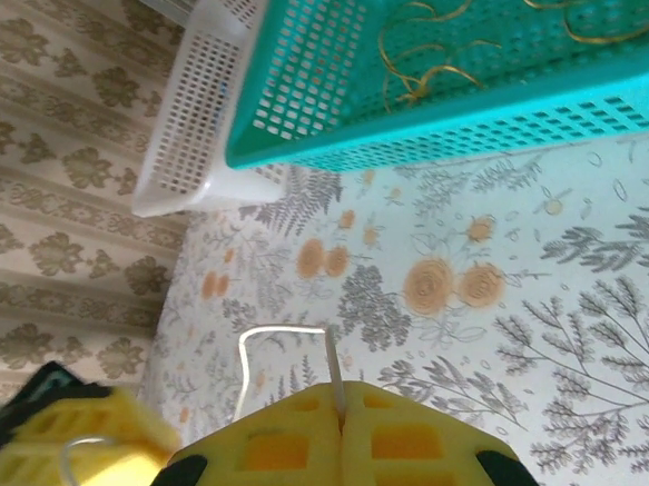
I want the one farther from the camera, the point at (x=456, y=363) or the point at (x=99, y=63).
point at (x=99, y=63)
how much further is the point at (x=266, y=5) than the point at (x=501, y=268) from the cam
Use mm. Digits only.
157
distance from camera to the point at (x=583, y=125)? Use mm. Digits only.
215
How far is the point at (x=10, y=274) from where the picture was taken? Use mm. Digits only.
633
